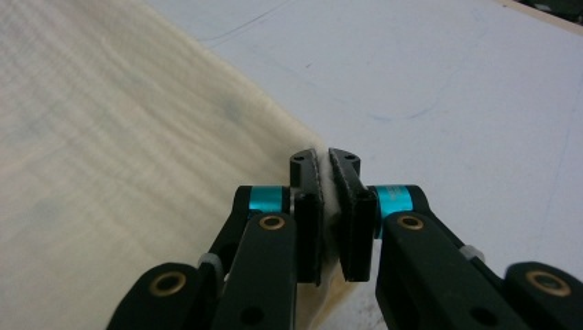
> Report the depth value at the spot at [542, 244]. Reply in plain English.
The distance between the lens and the spot at [542, 244] is 130 mm.
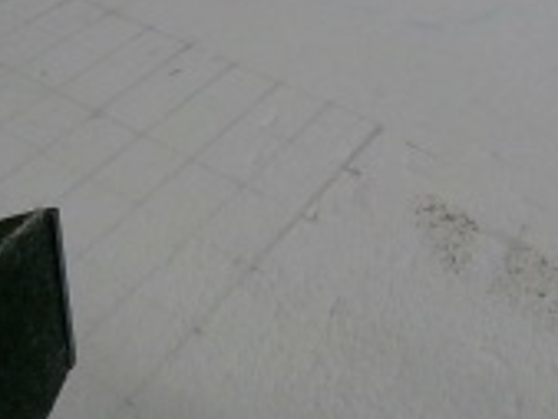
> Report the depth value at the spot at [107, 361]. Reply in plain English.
The distance between the lens and the spot at [107, 361] is 167 mm.
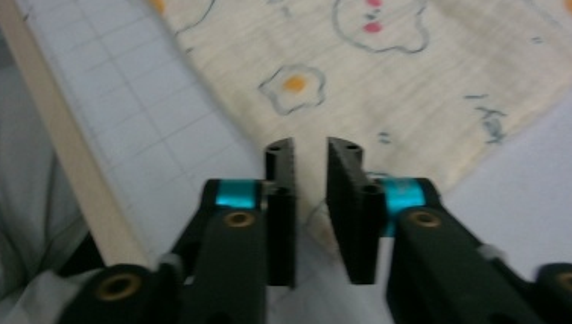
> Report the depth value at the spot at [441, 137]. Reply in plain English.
The distance between the lens and the spot at [441, 137] is 136 mm.
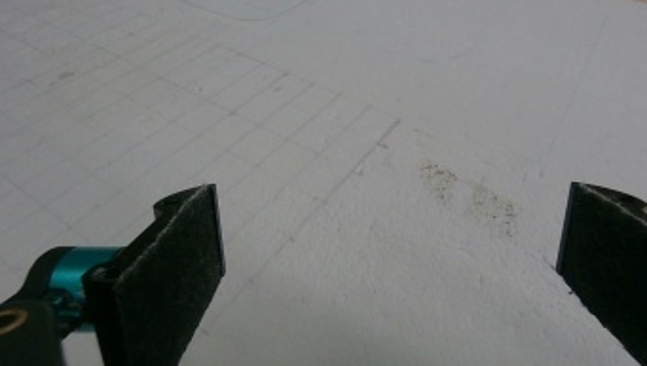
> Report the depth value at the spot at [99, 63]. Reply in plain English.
The distance between the lens and the spot at [99, 63] is 264 mm.
